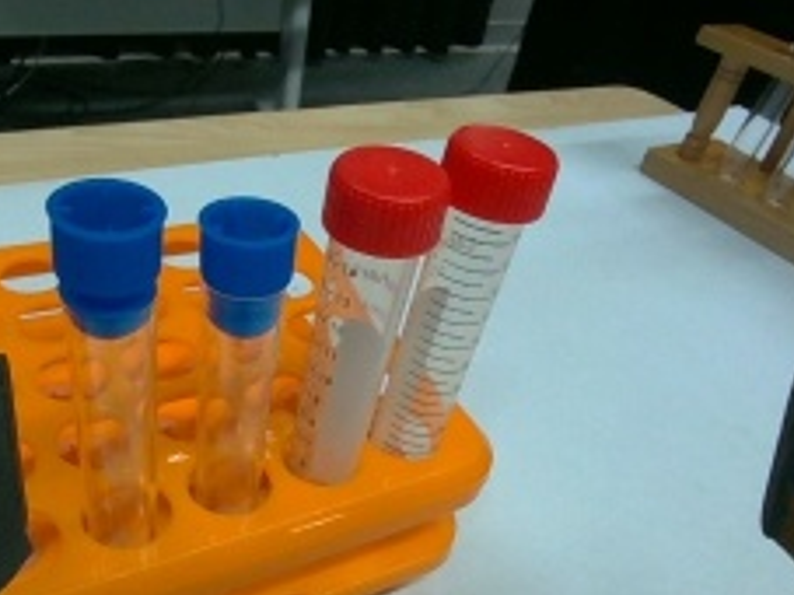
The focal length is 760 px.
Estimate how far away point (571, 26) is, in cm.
135.1
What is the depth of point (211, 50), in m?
2.168
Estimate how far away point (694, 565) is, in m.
0.228
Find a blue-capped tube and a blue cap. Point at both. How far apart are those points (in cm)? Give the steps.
Blue-capped tube: pixel (246, 225), depth ≈ 12.3 cm
Blue cap: pixel (106, 211), depth ≈ 10.8 cm
Offset across the image ≈ 1.9 cm
Depth offset = 12.3 - 10.8 = 1.5 cm
Straight-line distance = √(offset across the image² + depth offset²) = √(1.9² + 1.5²) = 2.4 cm
